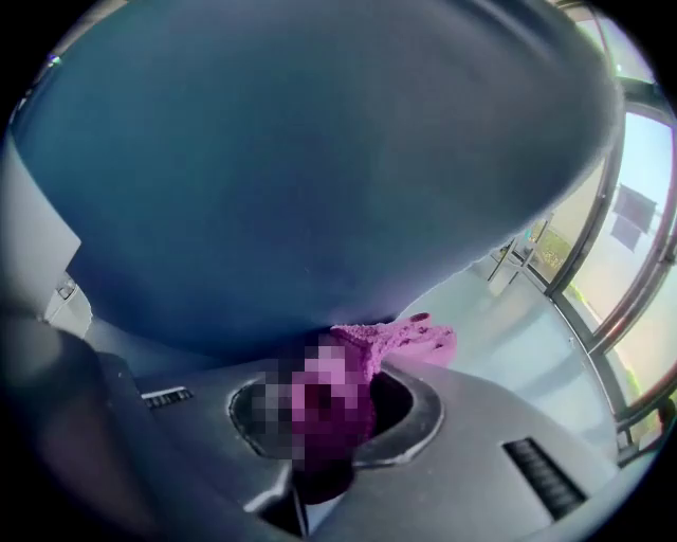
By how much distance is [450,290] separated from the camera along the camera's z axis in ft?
3.218

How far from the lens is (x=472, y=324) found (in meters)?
0.757

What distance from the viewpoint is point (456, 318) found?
0.795 metres

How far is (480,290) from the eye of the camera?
1007 mm
